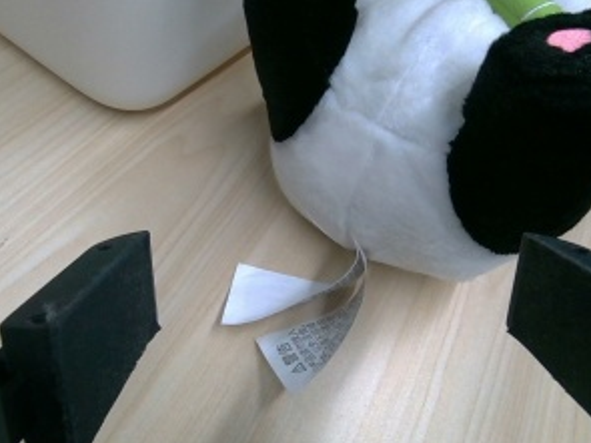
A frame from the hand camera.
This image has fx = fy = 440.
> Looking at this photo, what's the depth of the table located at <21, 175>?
Looks like 8.2 in.
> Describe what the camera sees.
A black and white plush toy, which looks like a panda, rests on a light wood-grain surface with its sewn-in tags sticking out towards the camera. A smooth white object with a rounded corner is behind it to the left. Two dark gripper fingers come into view from the left and right sides.
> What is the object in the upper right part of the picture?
A plush toy panda
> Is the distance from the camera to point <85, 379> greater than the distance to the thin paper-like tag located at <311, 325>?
no
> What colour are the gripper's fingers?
The gripper's fingers are black.
